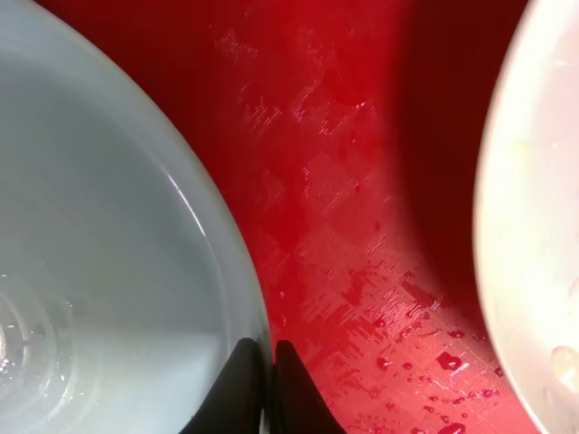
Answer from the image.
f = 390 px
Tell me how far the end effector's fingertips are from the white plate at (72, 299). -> 5.9 cm.
